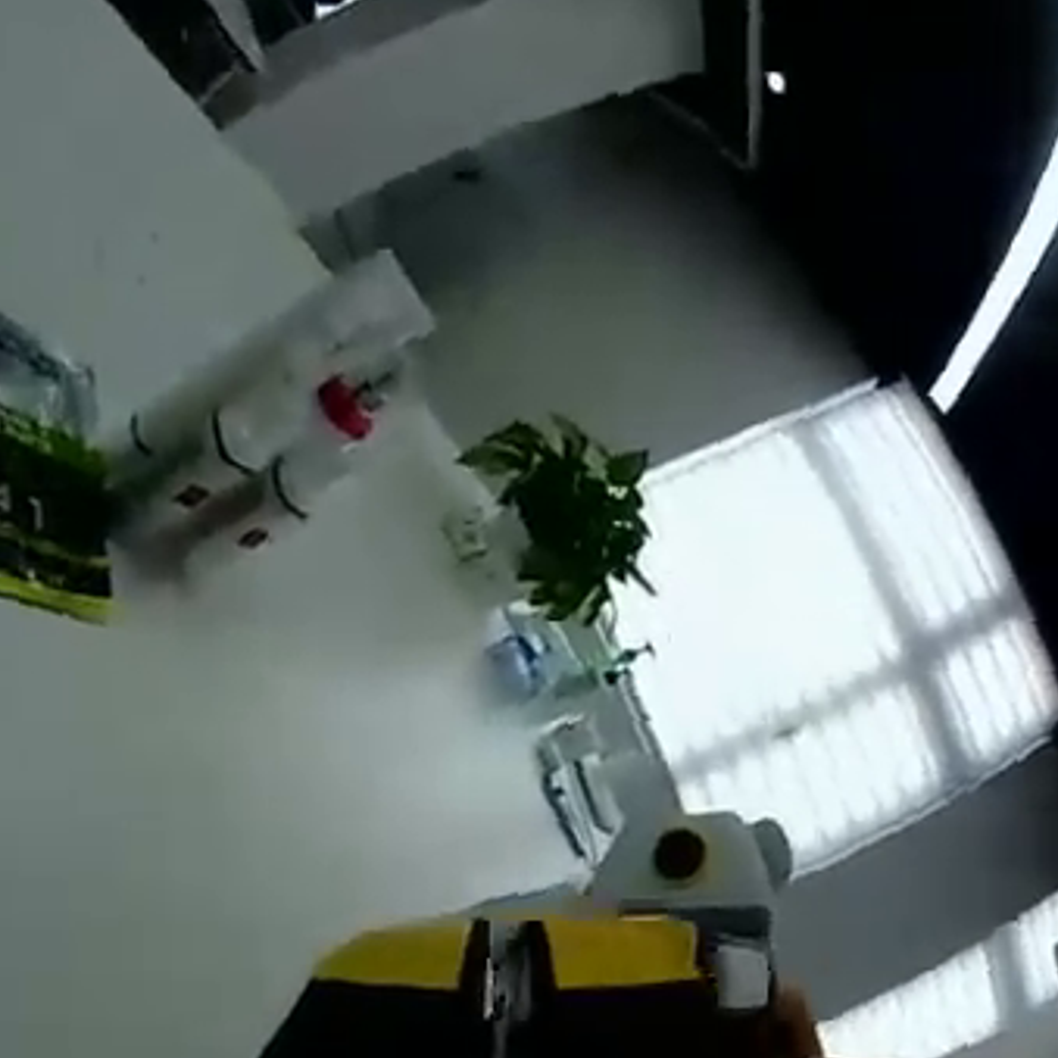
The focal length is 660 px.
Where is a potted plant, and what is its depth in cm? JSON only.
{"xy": [563, 510], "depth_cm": 111.9}
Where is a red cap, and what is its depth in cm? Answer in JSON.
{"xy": [351, 407], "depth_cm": 32.1}
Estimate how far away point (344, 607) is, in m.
0.554
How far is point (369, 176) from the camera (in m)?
2.348
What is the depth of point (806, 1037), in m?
0.202
